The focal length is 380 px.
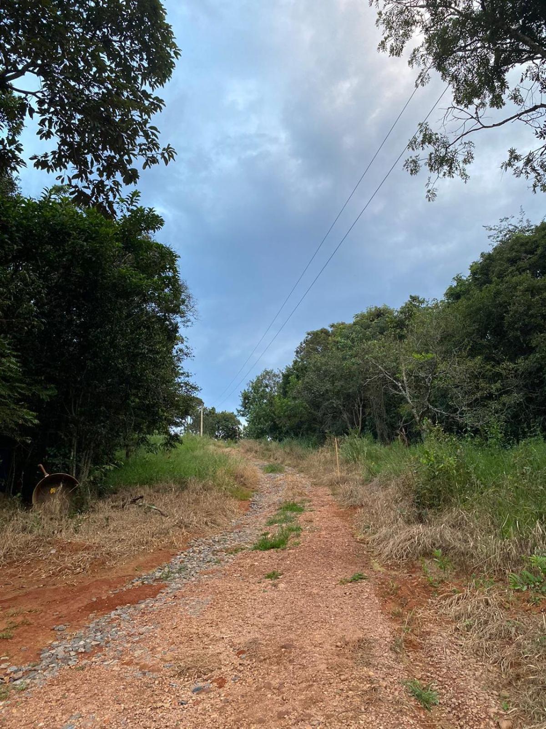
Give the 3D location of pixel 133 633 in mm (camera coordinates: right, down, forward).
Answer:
(-1251, 2402, 3416)

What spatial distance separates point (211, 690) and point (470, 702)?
162 cm

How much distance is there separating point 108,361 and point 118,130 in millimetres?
3975

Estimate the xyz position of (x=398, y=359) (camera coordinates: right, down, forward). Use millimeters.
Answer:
(3885, -148, 11844)

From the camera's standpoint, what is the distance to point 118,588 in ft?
14.9

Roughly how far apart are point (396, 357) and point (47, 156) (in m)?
10.2

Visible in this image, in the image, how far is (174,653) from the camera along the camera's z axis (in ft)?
9.82

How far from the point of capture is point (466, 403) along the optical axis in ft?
30.6

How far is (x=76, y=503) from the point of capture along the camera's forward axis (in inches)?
290

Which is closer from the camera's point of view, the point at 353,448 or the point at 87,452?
the point at 87,452

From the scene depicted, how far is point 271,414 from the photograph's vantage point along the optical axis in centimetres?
2830

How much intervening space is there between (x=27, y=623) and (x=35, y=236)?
5.37 meters

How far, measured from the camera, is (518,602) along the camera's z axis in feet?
10.3

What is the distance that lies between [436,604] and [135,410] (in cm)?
714

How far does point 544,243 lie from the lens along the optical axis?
10.2 m

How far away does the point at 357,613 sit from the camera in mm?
3527

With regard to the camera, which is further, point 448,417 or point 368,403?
point 368,403

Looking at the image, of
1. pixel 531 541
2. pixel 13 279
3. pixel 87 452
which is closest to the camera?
pixel 531 541

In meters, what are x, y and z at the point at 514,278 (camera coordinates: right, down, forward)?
(6.13, -2.19, 9.69)

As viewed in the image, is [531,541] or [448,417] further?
[448,417]

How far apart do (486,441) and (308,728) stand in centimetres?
805

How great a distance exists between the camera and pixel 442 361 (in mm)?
9781

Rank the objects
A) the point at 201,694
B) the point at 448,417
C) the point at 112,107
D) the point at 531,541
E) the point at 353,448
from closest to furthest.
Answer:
the point at 201,694
the point at 531,541
the point at 112,107
the point at 448,417
the point at 353,448
